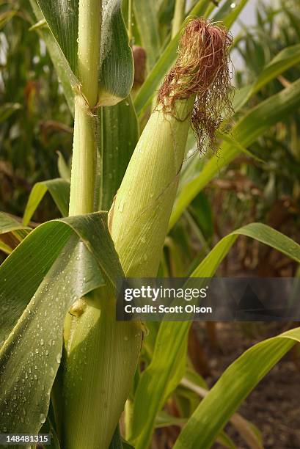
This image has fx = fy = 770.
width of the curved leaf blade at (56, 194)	5.2 centimeters.
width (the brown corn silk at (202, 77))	5.1 centimeters.
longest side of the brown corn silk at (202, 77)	10.3 centimeters.
